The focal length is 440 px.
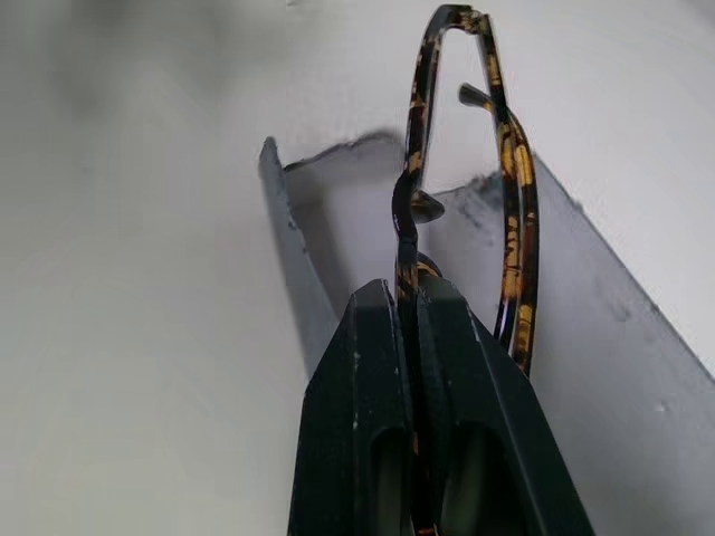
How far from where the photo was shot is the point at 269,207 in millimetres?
177

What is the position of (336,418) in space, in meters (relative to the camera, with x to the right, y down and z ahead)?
(-0.002, 0.021, 0.061)

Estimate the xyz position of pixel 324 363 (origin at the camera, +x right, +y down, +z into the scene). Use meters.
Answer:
(-0.004, 0.015, 0.068)

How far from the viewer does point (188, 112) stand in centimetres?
20.2

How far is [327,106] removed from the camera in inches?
8.79

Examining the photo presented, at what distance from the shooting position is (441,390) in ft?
0.207

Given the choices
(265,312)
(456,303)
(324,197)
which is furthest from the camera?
(324,197)

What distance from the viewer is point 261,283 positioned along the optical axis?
6.22 inches

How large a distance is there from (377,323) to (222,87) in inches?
7.36

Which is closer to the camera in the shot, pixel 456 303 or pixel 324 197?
pixel 456 303

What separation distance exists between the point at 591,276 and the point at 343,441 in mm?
160

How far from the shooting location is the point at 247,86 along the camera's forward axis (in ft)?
0.726

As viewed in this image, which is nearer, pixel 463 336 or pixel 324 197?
pixel 463 336

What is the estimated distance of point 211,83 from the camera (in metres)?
0.218

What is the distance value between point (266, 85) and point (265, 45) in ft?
0.125

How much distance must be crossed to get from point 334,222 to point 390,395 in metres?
0.122

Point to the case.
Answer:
(626, 414)

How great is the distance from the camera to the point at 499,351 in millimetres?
70
